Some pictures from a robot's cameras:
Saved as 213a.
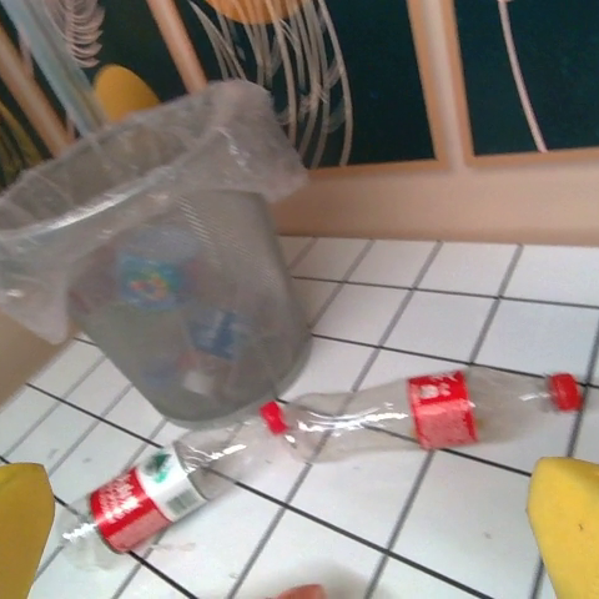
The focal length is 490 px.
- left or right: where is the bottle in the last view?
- right
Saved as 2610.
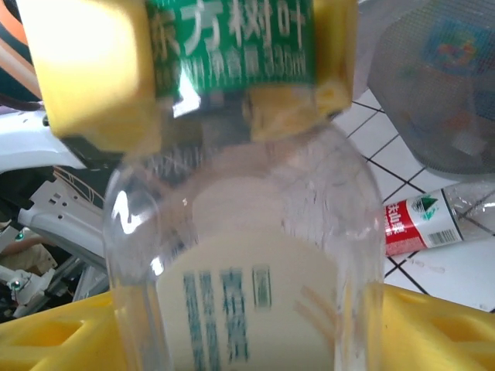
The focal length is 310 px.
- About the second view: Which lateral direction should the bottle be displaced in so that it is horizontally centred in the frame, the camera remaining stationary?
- left
